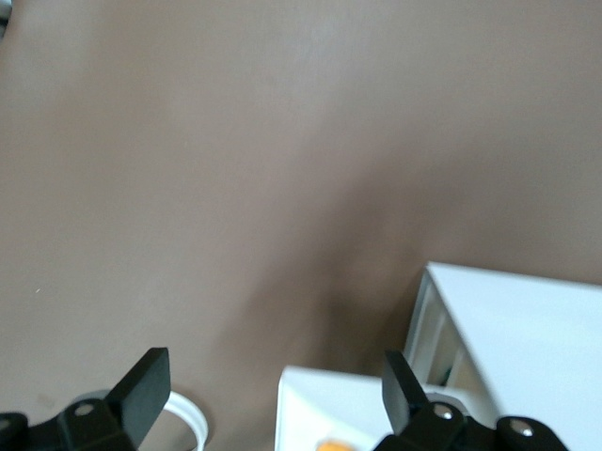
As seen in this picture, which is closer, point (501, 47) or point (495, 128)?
point (501, 47)

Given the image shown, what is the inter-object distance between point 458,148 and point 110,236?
1.508 ft

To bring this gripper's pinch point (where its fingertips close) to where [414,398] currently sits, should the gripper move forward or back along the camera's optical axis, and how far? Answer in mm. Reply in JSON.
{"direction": "back", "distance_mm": 50}

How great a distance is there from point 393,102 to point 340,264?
0.209 m

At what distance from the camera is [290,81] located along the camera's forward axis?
0.407 metres

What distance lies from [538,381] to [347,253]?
0.244 m

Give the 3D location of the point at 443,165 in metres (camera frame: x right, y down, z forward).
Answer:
(0.164, -0.072, 0.426)

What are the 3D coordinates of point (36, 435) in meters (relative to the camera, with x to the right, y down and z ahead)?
(-0.075, 0.059, 0.102)

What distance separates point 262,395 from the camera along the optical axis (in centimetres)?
56.8

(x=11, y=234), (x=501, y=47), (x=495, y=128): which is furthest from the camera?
(x=11, y=234)

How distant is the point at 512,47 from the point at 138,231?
0.493 m

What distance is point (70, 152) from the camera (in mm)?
457

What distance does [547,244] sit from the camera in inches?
17.69

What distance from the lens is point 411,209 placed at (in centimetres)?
44.7

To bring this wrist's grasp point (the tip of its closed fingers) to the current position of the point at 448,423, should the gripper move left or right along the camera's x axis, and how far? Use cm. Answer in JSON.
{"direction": "right", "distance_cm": 5.1}

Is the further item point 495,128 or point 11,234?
point 11,234

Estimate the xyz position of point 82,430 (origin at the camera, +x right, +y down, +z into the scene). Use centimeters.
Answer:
(-6.0, 5.5, 9.8)

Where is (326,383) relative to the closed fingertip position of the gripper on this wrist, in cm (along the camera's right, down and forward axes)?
(2.8, 5.6, 10.3)

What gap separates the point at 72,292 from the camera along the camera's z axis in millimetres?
530

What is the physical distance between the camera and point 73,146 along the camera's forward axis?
0.454 m

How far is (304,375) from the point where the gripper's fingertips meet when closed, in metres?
0.121

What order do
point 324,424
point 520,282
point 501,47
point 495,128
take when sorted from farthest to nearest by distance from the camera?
point 520,282, point 495,128, point 501,47, point 324,424

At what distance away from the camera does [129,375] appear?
0.412 ft

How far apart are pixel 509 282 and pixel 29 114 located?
62.3cm

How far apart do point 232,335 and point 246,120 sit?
307 millimetres

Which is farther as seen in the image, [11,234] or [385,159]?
[11,234]

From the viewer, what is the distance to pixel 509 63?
1.255ft
